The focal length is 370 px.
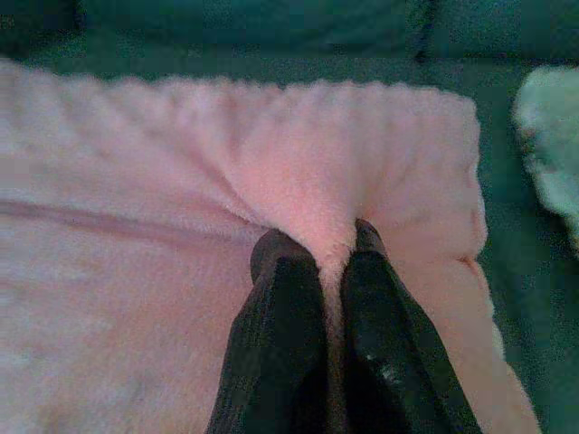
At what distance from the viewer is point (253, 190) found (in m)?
0.10

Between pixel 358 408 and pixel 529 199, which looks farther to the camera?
pixel 529 199

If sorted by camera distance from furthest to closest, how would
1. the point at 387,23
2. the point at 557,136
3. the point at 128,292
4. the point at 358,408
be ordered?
the point at 387,23 → the point at 557,136 → the point at 128,292 → the point at 358,408

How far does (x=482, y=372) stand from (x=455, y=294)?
24 millimetres

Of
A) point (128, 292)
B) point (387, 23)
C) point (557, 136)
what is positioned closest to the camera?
point (128, 292)

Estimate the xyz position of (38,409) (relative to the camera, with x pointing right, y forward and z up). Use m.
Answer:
(-0.053, 0.078, -0.042)

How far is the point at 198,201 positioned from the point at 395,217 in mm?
63

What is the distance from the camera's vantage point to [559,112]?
295 mm

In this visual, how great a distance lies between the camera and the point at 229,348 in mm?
64

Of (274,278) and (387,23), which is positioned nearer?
(274,278)

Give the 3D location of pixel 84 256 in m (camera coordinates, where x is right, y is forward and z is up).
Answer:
(-0.059, 0.105, -0.013)

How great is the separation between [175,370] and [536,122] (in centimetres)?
34.9

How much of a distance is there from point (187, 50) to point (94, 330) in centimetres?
46.8

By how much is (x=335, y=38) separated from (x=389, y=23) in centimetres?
7.2

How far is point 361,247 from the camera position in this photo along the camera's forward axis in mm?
77

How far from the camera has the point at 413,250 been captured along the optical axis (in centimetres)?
11.4

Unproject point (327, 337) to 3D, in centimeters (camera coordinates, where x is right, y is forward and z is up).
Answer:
(0.7, 6.7, -2.3)

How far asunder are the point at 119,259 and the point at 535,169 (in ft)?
1.05

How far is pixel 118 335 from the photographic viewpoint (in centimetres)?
8.9

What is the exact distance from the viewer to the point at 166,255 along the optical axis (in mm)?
106

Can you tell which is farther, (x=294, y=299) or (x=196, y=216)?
(x=196, y=216)

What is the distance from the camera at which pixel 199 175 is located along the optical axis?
118 mm

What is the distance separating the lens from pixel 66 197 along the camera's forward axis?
116mm
